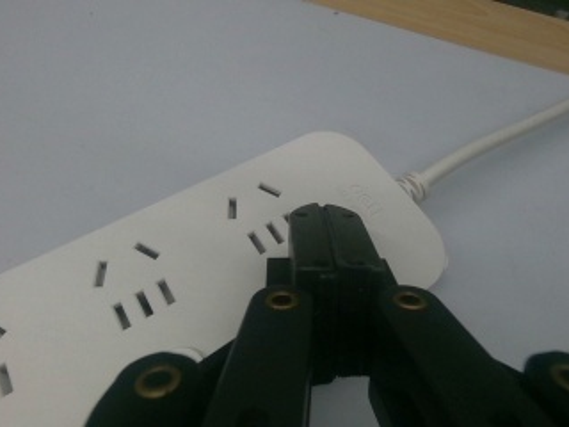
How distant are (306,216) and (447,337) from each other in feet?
0.144

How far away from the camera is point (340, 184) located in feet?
0.423

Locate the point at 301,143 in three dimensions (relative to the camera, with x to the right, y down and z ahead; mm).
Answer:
(6, -25, 136)

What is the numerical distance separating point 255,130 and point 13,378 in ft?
0.417

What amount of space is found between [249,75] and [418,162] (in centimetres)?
9.4

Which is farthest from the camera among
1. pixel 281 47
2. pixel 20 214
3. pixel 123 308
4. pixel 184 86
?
pixel 281 47

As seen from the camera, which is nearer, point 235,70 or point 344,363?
point 344,363

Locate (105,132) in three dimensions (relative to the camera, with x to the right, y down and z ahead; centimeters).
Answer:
(-7.9, -3.6, 17.0)

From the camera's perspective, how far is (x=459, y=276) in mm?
151

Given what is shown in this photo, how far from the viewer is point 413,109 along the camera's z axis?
194 millimetres

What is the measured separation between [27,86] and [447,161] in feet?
0.633

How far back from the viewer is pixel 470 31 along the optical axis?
0.858ft

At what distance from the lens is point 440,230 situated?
0.527 ft

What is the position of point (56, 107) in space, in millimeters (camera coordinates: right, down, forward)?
(-105, -49, 174)

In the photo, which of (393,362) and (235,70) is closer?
(393,362)

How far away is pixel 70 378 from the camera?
0.093m

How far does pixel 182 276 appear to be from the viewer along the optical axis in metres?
0.108

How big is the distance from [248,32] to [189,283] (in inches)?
6.27

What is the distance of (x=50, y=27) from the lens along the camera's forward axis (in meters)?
0.202

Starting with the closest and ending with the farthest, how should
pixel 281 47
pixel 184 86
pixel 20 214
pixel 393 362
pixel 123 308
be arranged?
pixel 393 362
pixel 123 308
pixel 20 214
pixel 184 86
pixel 281 47

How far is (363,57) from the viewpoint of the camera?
21.1 centimetres

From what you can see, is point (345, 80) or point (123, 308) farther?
point (345, 80)

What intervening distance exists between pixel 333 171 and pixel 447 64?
0.130 meters
